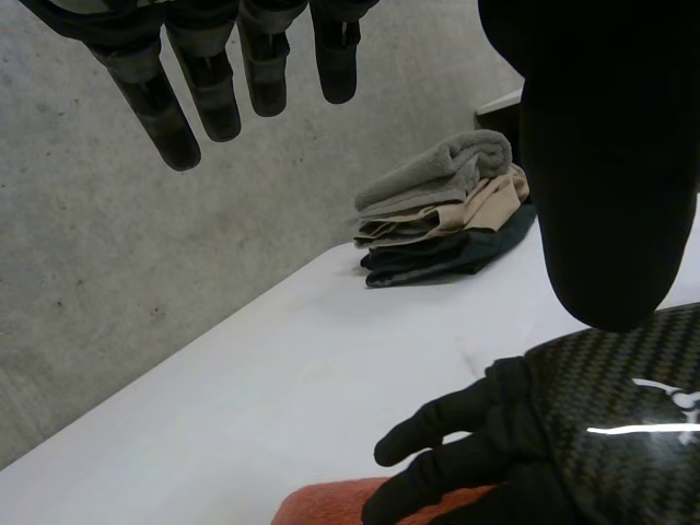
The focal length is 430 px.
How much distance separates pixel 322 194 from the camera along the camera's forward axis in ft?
3.257

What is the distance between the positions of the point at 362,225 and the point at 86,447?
1.517ft

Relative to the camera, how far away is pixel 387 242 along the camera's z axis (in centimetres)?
63.2

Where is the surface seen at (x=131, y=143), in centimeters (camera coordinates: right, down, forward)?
(-34.5, -19.3, 67.2)

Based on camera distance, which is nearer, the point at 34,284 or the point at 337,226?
the point at 34,284

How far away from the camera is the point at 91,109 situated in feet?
2.066

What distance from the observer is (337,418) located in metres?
0.385

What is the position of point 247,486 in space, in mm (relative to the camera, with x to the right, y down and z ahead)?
(-83, 176, 341)

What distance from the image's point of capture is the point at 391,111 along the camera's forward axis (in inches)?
48.20

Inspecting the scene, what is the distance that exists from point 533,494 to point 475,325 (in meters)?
0.329

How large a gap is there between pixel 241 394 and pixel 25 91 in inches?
19.63

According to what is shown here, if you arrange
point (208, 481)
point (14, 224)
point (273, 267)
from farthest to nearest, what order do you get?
point (273, 267) → point (14, 224) → point (208, 481)

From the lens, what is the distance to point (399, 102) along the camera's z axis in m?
1.261

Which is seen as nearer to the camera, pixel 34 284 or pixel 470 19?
pixel 34 284

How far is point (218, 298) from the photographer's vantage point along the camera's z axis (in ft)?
2.529

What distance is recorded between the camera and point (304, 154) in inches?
37.70

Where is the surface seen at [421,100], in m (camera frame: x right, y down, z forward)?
(0.223, -0.526, 1.355)

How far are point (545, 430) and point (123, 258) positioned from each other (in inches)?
25.92

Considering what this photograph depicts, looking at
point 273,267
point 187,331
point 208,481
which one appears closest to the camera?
point 208,481

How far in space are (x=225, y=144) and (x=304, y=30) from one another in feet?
1.256

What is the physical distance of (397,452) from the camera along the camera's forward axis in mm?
183

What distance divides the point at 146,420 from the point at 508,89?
6.591 feet
